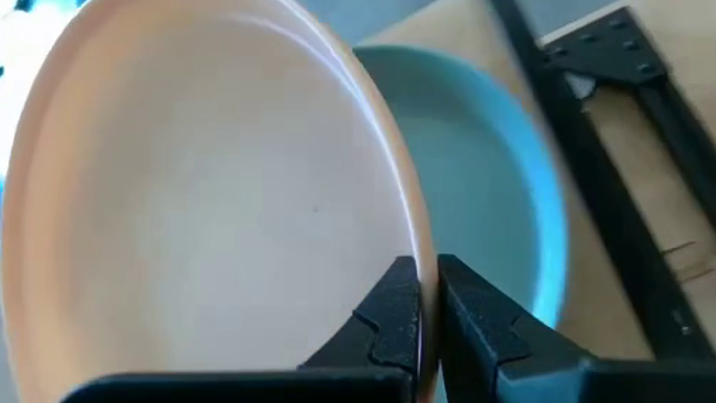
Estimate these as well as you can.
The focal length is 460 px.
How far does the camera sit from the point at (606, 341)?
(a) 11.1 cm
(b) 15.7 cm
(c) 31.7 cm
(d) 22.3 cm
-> b
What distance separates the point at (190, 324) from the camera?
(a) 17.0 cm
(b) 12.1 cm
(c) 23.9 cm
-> a
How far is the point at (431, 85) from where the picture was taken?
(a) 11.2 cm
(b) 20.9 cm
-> b
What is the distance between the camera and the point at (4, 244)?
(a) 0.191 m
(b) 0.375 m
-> a
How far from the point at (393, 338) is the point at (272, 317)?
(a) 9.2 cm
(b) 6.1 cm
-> a
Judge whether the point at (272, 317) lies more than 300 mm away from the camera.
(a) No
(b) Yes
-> a
